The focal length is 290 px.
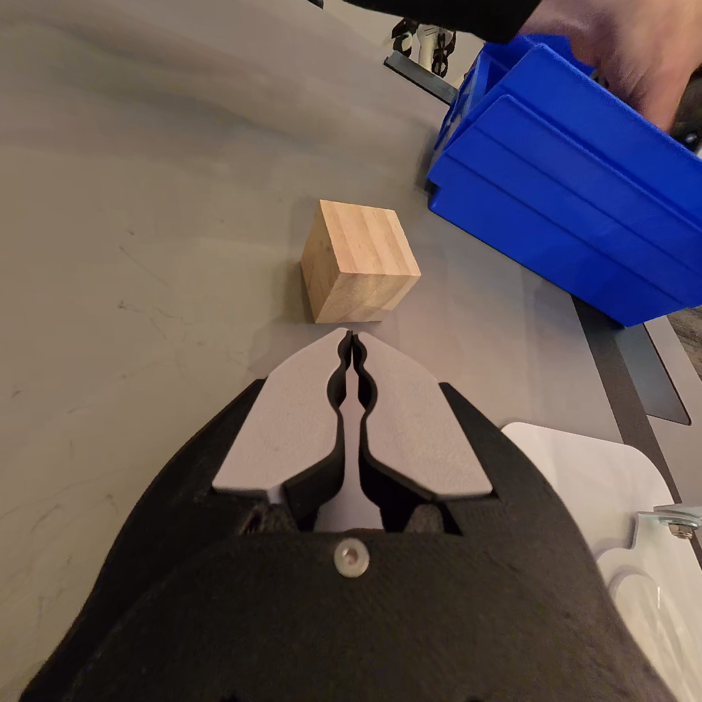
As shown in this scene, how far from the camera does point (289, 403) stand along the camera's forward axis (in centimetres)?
8.7

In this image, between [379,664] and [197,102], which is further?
[197,102]

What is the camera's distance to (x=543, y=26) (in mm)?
193

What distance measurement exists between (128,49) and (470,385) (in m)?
0.38

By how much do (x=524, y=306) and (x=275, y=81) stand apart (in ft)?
1.08

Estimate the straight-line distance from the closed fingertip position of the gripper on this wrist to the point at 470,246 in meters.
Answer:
0.21

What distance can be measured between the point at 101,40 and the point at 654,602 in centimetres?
54.0

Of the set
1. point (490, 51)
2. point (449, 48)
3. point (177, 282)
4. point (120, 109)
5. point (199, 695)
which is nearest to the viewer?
point (199, 695)

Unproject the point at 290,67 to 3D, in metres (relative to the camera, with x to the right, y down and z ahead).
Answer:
(-0.065, -0.303, 0.315)

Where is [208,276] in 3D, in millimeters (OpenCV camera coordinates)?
(-85, -44, 175)

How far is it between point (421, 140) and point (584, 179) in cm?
19.8

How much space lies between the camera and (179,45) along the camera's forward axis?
26.2cm

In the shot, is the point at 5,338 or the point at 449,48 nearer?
the point at 5,338

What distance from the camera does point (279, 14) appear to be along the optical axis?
0.36 m

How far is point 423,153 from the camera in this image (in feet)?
1.12

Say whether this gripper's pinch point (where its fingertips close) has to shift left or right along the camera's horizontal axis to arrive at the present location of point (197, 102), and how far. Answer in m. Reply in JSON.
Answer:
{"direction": "left", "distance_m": 0.125}

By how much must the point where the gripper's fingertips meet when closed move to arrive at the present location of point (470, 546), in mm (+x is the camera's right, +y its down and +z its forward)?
(21, 42, -93)

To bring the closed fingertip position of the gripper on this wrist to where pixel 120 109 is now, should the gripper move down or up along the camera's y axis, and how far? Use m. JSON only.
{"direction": "up", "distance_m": 0.161}

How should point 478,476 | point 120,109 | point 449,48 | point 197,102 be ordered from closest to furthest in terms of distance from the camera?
point 478,476, point 120,109, point 197,102, point 449,48

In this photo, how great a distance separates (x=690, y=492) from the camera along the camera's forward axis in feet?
0.81

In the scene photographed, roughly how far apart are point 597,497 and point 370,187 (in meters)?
0.30

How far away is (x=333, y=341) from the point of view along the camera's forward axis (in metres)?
0.12

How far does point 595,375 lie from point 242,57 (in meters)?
0.46

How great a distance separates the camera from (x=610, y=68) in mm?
207

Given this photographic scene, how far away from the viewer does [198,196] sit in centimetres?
19.8

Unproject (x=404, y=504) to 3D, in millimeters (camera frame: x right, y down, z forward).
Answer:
(13, 36, 69)

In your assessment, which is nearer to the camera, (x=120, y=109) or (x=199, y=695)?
(x=199, y=695)
